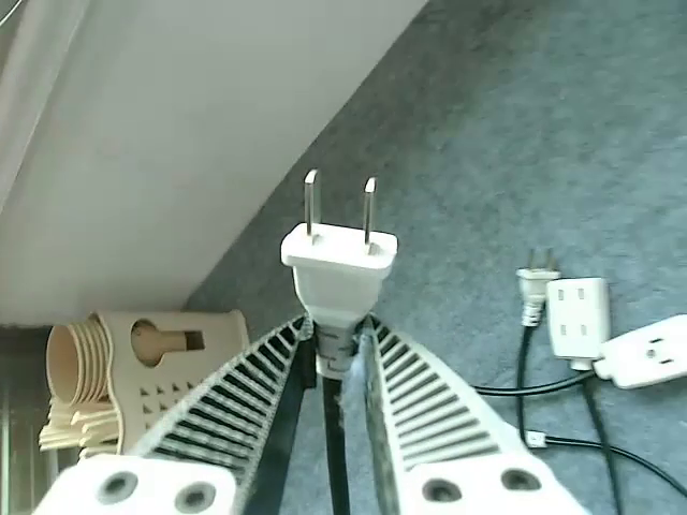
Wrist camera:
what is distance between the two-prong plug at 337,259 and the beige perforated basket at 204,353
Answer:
44.9 cm.
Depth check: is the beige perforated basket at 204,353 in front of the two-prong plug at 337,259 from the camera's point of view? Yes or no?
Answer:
No.
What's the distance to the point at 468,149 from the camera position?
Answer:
37.1 cm.
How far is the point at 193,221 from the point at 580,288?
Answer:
40.8 cm.
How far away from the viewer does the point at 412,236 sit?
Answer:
39.9 cm.
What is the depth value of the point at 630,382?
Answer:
26.9 cm.
